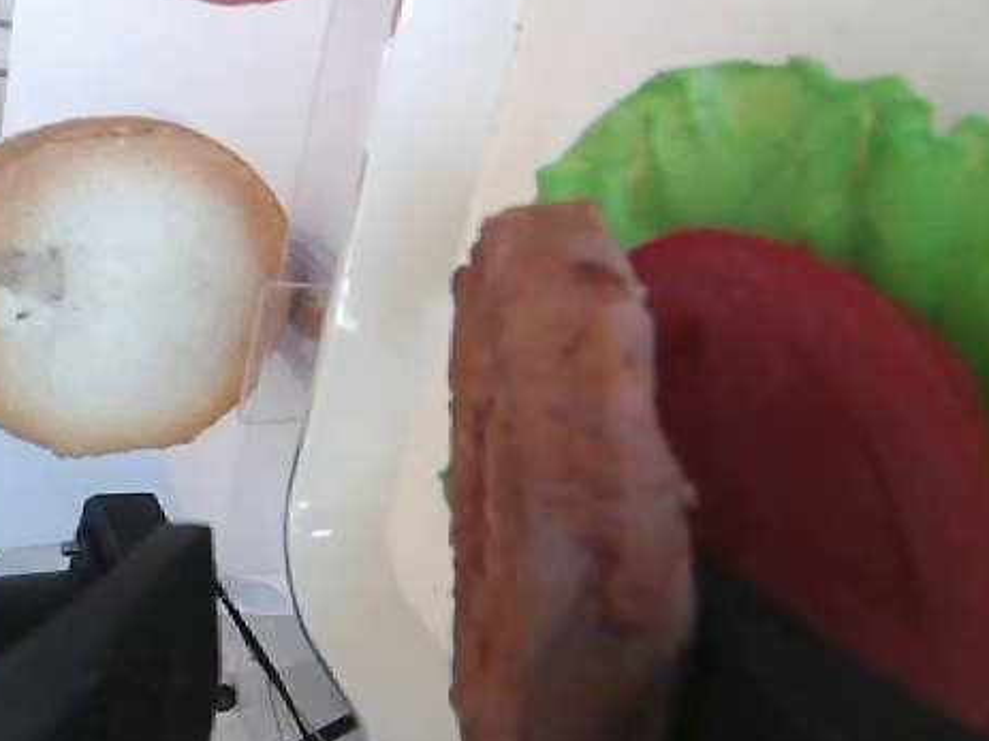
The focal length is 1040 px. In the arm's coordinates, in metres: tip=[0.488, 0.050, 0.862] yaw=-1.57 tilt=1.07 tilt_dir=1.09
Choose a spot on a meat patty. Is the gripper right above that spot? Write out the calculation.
Meat patty: at (573, 624)
Spot straight below the gripper: (769, 557)
Error right in the image ≈ 0.031 m, after correcting for the viewing angle (in raw pixels, the point is left of the landing spot)
Error up in the image ≈ 0.002 m
Image right, in the arm's axes = (cos(yaw), sin(yaw)) = (cos(-1.57), sin(-1.57)) = (0.001, -1.000)
Image up, in the arm's axes = (-sin(yaw), cos(yaw)) = (1.000, 0.001)
Move = error right × image right + error up × image up = 0.031 × (0.001, -1.000) + 0.002 × (1.000, 0.001) = (0.002, -0.031) m
Target = tip + move = (0.488, 0.050) + (0.002, -0.031) = (0.490, 0.019) m
Distance to move = √(0.002² + (-0.031)²) = 0.031 m
Lined up (within 0.02 m)? 0.031 ≥ 0.02, so no
